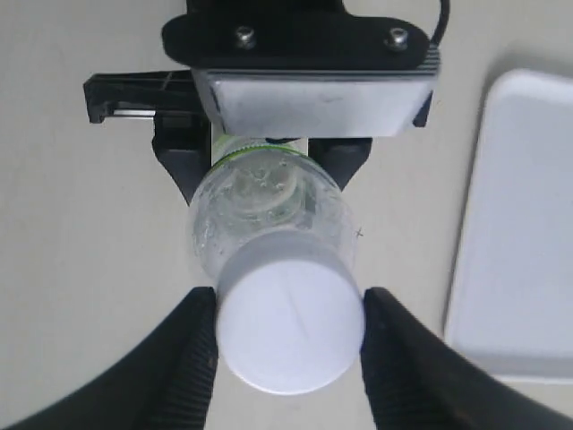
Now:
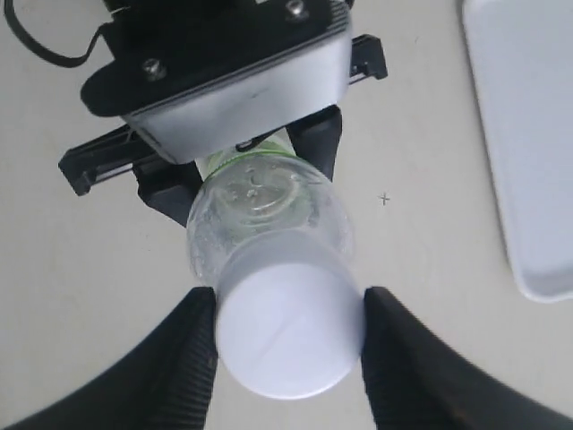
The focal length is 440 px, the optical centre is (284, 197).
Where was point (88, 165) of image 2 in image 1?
[112, 96]
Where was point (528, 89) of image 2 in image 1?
[516, 183]
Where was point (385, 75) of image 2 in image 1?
[422, 125]
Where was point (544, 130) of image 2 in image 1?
[516, 224]
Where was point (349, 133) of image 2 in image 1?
hidden
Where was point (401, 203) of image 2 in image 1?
[372, 242]
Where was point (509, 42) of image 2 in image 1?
[516, 136]
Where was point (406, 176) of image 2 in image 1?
[386, 220]
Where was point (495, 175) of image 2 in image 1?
[461, 247]
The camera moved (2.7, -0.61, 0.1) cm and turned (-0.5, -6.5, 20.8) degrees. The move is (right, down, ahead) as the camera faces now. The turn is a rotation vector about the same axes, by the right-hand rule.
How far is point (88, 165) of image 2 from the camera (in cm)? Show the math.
In image 1: (112, 96)
Lens distortion: small
With the camera's turn undone = (112, 96) rotated by (0.5, 6.5, -20.8) degrees = (142, 153)
Disparity in x = 142 - 88 = 54 px
Pixels from centre = 142 - 284 = -142 px
Depth = (focal length · move right - pixels from centre · move ahead) / disparity = (440 · 2.7 - (-142) · 0.1) / 54 = (1188 - (-14.2)) / 54 = 1202.2 / 54 = 22.3 cm
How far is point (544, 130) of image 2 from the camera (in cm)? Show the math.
In image 1: (516, 224)
Lens distortion: small
With the camera's turn undone = (516, 224) rotated by (0.5, 6.5, -20.8) degrees = (576, 123)
Disparity in x = 576 - 544 = 32 px
Pixels from centre = 576 - 284 = 292 px
Depth = (focal length · move right - pixels from centre · move ahead) / disparity = (440 · 2.7 - 292 · 0.1) / 32 = (1188 - 29.2) / 32 = 1158.8 / 32 = 36.2 cm
